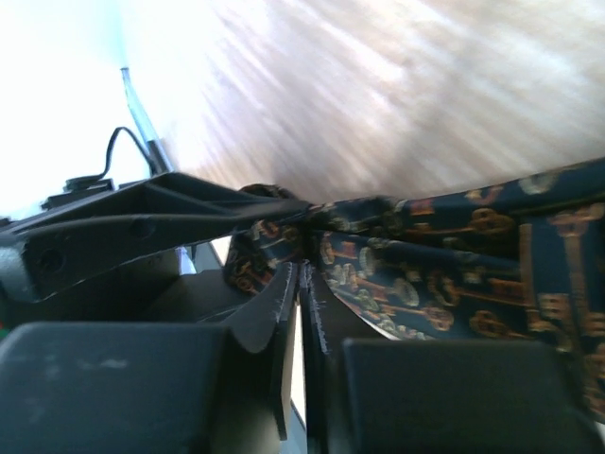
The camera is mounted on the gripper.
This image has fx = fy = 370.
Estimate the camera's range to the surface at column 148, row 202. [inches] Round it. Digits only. 7
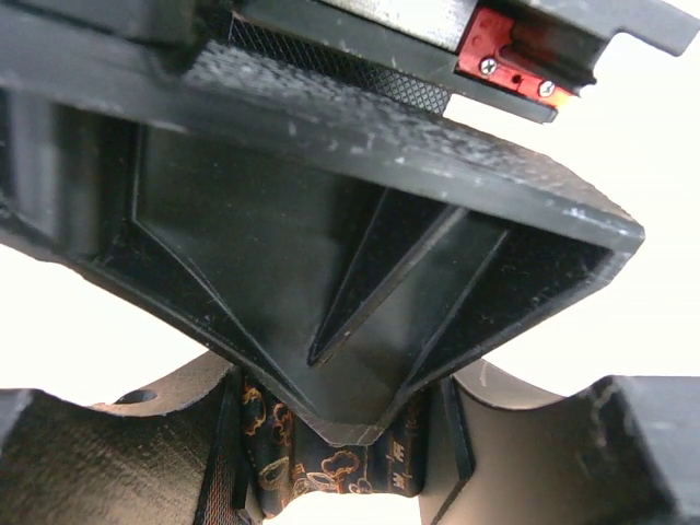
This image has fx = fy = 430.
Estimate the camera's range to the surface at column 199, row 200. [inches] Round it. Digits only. 2
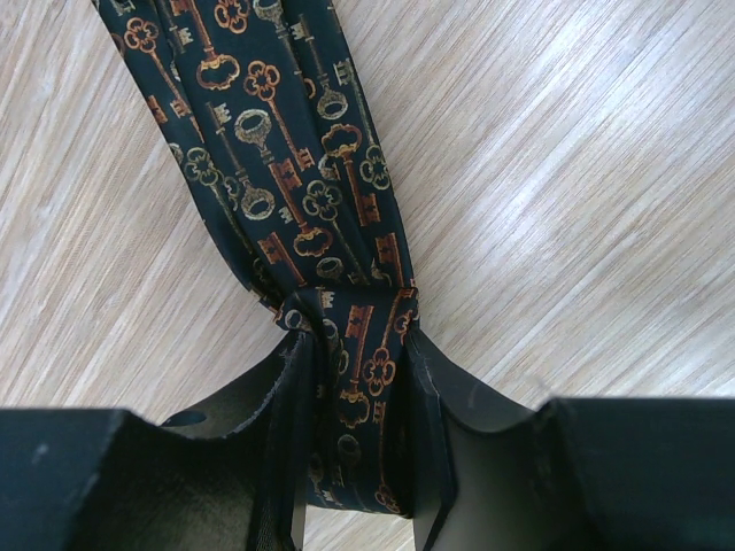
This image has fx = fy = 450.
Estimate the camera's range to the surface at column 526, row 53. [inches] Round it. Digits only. 5
